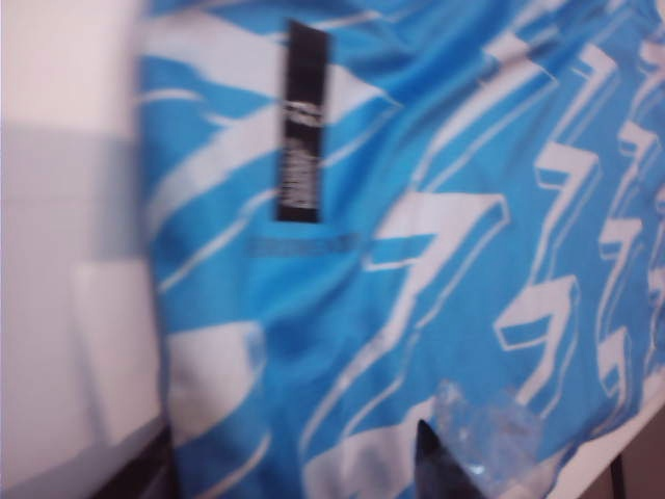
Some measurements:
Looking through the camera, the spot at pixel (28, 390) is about 3.4 in away.
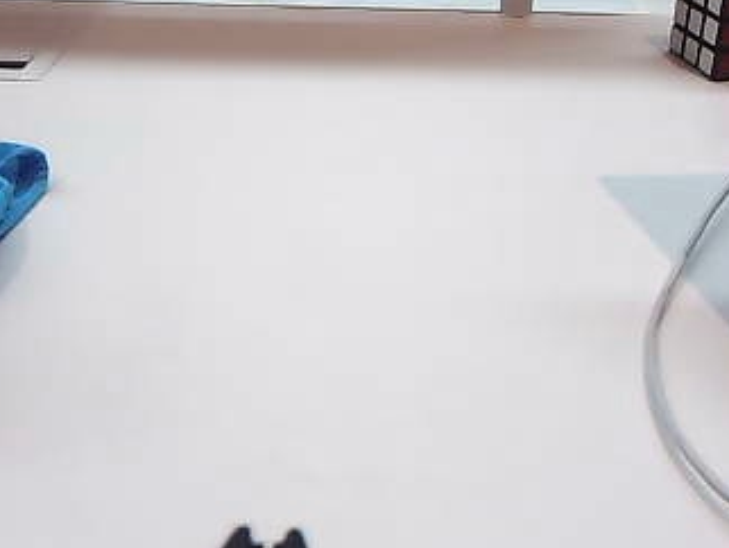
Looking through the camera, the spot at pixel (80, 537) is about 12.6 in away.
